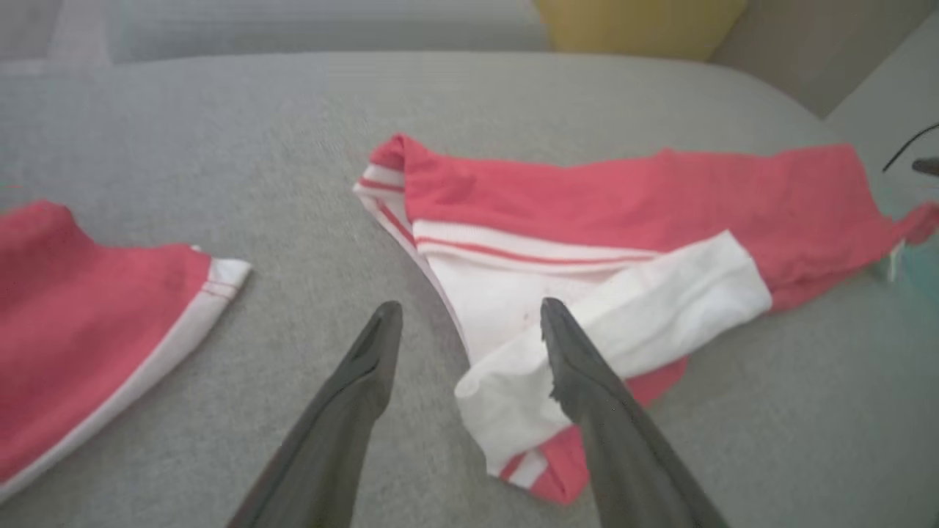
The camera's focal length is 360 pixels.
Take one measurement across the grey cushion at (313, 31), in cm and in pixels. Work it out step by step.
True size ≈ 53.9 cm
Edges: (108, 31), (546, 31)
Apparent size = 546 − 108 = 438 px
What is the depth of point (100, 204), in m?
0.155
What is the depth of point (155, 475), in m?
0.109
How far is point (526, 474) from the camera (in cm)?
12.4
